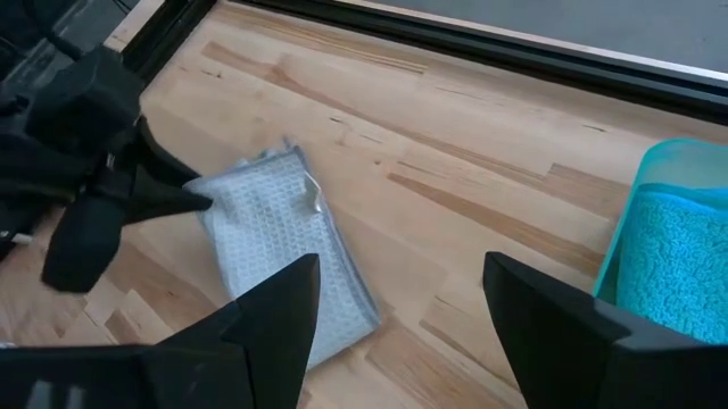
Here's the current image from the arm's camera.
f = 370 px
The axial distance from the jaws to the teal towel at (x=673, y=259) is 0.081 m.
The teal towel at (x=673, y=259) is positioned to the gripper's right.
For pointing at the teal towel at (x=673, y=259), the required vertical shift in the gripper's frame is down.
